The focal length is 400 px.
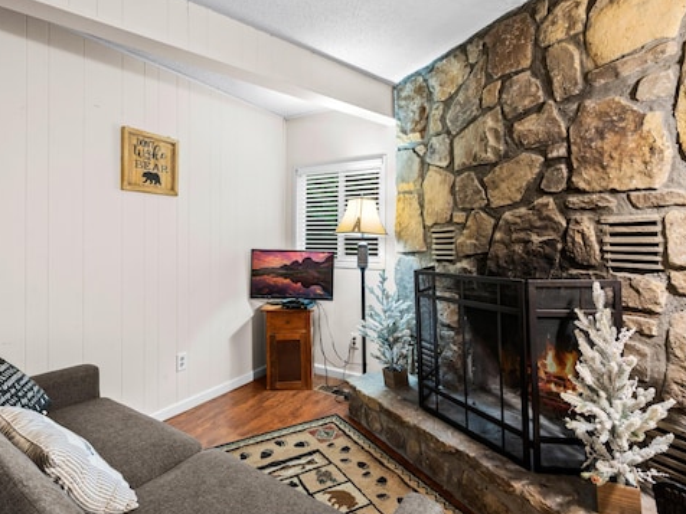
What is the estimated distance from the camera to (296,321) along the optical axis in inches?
137

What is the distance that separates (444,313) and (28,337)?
8.40 ft

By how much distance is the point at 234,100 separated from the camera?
132 inches

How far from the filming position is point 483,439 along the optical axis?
2068 mm

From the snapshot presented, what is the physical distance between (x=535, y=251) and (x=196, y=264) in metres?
2.37

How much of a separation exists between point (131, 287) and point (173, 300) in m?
0.35

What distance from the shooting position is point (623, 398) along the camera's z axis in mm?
1552

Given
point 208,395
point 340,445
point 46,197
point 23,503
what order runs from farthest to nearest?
point 208,395 > point 340,445 > point 46,197 > point 23,503

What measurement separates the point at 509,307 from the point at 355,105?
6.09ft

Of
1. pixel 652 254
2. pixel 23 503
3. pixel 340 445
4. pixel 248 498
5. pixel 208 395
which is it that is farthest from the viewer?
pixel 208 395

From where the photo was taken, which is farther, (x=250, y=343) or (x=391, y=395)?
(x=250, y=343)

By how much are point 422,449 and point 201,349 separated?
6.04 feet

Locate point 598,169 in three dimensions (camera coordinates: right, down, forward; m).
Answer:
(1.18, -0.41, 1.93)

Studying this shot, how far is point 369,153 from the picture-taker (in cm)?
357

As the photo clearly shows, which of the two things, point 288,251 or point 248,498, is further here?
point 288,251

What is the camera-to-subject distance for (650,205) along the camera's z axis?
178 centimetres

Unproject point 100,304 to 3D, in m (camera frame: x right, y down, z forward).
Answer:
(-1.57, 0.31, 2.43)

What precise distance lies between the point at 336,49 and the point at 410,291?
6.12ft

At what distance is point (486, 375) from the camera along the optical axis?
2514 mm

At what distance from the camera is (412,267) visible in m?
3.20

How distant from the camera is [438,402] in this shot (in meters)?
2.47

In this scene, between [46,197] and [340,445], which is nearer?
[46,197]

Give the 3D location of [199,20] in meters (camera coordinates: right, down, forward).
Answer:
(-0.81, -1.32, 2.14)
